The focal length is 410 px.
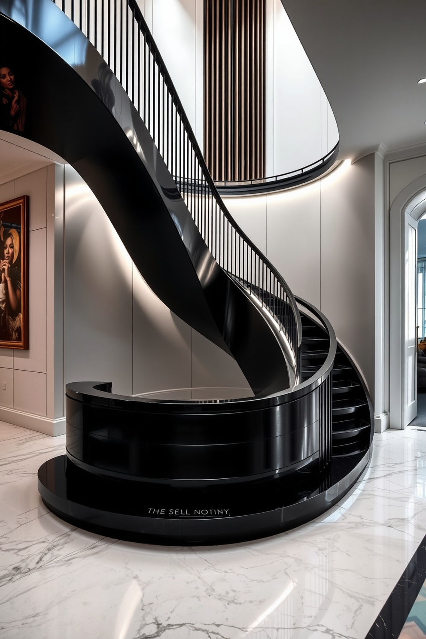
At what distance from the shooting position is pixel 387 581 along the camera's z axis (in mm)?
2326

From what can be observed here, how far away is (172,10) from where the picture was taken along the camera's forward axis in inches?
318

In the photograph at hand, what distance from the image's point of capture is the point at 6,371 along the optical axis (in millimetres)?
6207

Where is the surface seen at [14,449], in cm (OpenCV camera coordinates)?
(-233, 152, 484)

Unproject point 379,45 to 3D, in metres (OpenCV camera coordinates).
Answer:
(1.42, -2.33, 3.51)

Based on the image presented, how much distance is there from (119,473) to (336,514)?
169 centimetres

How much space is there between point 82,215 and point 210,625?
5223 millimetres

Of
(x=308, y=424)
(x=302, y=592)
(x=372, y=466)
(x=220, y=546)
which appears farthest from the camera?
(x=372, y=466)

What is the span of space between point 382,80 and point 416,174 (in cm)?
201

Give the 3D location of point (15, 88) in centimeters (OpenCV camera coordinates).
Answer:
(-137, -160, 286)

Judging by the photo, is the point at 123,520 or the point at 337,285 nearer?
the point at 123,520

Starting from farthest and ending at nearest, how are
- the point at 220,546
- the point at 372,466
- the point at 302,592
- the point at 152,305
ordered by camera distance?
the point at 152,305
the point at 372,466
the point at 220,546
the point at 302,592

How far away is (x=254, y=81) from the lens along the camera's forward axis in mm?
7965

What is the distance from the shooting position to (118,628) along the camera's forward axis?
1907 mm

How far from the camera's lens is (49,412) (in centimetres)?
552

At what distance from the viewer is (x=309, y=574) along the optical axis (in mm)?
2381

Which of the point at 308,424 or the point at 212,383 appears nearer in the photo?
the point at 308,424

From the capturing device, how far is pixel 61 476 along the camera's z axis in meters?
3.47

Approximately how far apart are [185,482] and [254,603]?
0.96m

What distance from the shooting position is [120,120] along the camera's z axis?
3.25m

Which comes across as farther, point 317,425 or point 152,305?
point 152,305

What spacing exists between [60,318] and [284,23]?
6818 millimetres

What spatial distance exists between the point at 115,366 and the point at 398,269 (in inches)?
173
